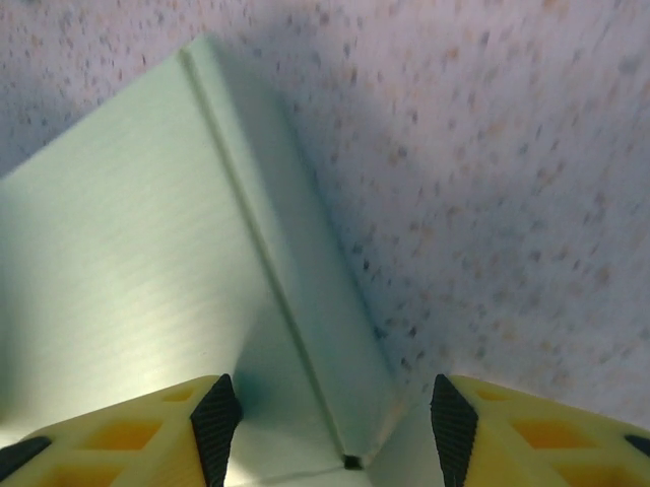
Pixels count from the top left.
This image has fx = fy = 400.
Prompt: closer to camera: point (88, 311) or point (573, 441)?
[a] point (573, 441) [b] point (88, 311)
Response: a

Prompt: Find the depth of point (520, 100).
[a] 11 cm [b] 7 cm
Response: a

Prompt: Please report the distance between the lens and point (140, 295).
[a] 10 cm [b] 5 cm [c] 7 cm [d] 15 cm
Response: a

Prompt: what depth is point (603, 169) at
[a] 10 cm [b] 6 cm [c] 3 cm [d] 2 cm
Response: a

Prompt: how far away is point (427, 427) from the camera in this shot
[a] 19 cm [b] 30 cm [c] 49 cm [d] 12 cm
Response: d

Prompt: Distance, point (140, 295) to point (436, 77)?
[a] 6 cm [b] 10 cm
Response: b

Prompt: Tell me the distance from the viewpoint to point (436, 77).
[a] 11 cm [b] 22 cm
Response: a

